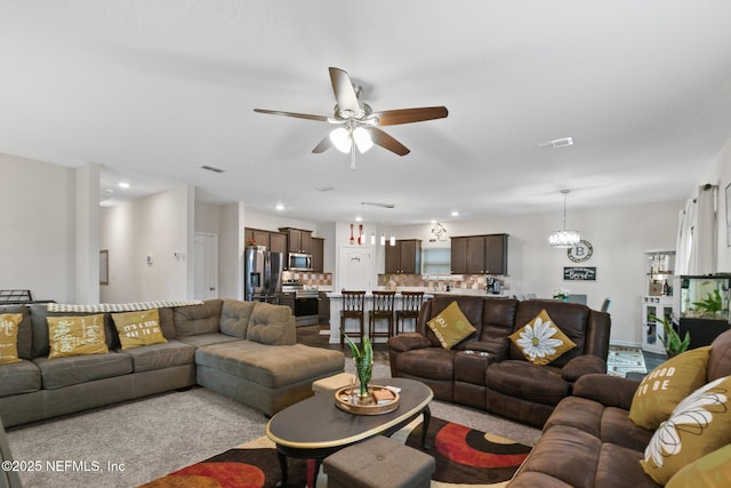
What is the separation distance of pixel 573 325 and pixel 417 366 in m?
1.58

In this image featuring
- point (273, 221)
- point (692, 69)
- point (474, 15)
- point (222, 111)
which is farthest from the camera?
point (273, 221)

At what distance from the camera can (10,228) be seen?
4680mm

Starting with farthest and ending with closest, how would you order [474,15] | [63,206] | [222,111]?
1. [63,206]
2. [222,111]
3. [474,15]

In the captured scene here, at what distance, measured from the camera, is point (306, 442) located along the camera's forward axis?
1950 mm

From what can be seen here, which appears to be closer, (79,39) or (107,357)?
(79,39)

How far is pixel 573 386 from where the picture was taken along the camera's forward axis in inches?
109

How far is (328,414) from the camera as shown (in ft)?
7.64

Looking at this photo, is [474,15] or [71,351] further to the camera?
[71,351]

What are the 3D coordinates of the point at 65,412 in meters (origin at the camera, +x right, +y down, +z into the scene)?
(-2.61, 1.46, 3.19)

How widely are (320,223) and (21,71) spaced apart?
7.96 metres

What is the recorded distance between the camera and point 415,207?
767cm

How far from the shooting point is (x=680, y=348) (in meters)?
3.08

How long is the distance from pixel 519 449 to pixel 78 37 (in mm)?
4040

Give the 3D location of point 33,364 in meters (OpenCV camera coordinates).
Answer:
(-2.89, 1.04, 3.18)

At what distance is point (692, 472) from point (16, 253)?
6.60m

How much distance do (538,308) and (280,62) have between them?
3345 millimetres

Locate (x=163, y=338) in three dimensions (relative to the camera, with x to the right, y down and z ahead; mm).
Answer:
(-2286, 1075, 4145)

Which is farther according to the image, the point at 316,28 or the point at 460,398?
the point at 460,398

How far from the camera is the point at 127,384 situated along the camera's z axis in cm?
353

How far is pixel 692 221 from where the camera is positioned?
5027mm

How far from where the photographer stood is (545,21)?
1977 millimetres

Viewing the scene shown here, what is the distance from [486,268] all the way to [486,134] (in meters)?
5.60
